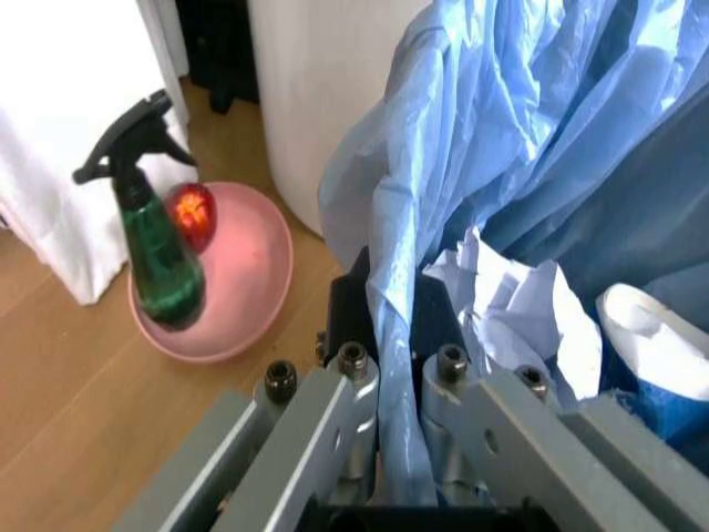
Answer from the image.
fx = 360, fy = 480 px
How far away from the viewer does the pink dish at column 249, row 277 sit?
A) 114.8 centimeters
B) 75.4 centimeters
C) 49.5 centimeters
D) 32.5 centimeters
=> C
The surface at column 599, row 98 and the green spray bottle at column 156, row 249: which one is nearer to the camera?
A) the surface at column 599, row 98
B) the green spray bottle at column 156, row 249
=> A
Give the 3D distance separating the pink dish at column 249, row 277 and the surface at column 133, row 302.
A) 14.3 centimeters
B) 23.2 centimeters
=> A
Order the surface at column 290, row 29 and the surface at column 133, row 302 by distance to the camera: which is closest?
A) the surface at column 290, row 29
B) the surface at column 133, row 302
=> A
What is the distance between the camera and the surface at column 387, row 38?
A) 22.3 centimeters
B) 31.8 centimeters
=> B
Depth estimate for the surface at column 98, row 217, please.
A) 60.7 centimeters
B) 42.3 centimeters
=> B
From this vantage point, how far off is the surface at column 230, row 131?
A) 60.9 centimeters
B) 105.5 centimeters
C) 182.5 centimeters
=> A
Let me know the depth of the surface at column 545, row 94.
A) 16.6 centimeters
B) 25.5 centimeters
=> A
